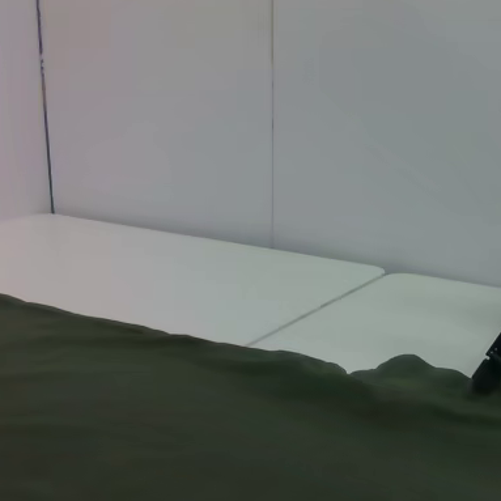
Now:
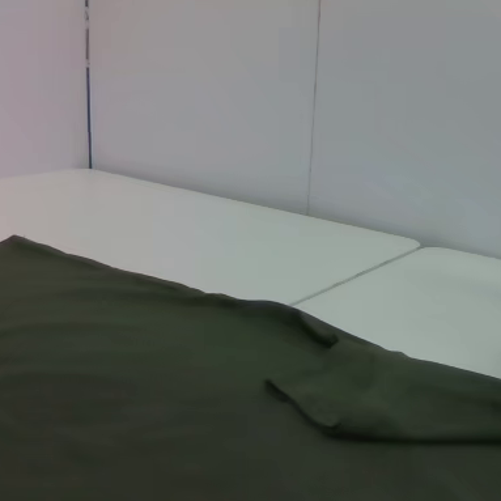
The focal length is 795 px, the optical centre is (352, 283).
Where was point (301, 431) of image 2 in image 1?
[266, 468]
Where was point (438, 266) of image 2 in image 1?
[403, 291]
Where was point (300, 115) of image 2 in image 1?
[259, 150]
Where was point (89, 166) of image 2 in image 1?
[51, 211]
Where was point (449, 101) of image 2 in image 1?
[404, 129]
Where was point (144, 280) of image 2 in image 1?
[107, 324]
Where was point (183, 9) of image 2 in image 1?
[137, 51]
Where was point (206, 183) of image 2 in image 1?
[169, 222]
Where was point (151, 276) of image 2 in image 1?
[113, 320]
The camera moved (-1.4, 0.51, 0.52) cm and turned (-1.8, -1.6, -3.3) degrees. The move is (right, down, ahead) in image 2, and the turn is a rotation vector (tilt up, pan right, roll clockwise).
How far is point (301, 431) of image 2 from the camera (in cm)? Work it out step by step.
In image 1: (266, 468)
Lens distortion: small
With the camera's turn undone = (266, 468) rotated by (1.8, 1.6, 3.3) degrees = (279, 437)
Parallax in x = 279 − 301 = -22 px
Pixels from centre = 279 − 352 = -73 px
Depth = (focal length × move right − pixels from centre × move ahead) ÷ parallax = (795 × (-1.4) − (-73) × 0.52) ÷ (-22) = (-1113 − (-37.96)) ÷ (-22) = -1075.04 ÷ (-22) = 48.9 cm
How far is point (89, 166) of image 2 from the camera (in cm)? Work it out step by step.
In image 1: (51, 211)
Lens distortion: small
With the camera's turn undone = (51, 211) rotated by (1.8, 1.6, 3.3) degrees = (80, 170)
Parallax in x = 80 − 89 = -9 px, too small to triangulate
Estimated depth ≈ 120.0 cm
